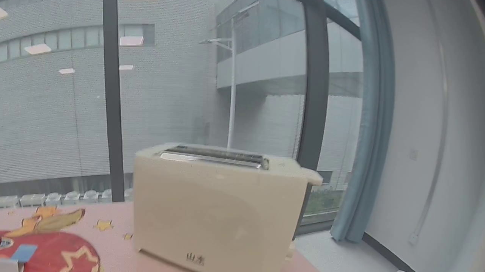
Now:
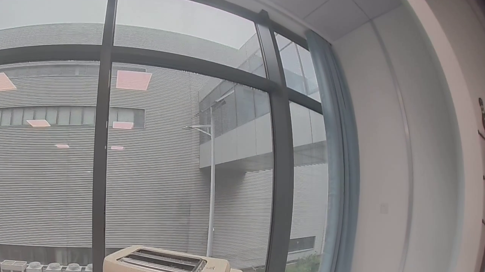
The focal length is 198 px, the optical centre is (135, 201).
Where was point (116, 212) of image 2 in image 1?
[131, 137]
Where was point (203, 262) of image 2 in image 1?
[265, 160]
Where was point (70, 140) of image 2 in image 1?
[74, 65]
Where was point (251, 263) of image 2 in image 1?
hidden
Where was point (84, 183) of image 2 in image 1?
[96, 108]
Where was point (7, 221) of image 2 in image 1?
[19, 159]
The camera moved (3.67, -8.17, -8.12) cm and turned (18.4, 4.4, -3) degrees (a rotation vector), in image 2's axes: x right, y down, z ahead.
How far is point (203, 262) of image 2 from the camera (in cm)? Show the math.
In image 1: (265, 160)
Lens distortion: too large to triangulate
Depth ≈ 35.1 cm
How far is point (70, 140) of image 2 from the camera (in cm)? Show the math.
In image 1: (74, 65)
Lens distortion: too large to triangulate
Depth ≈ 125.9 cm
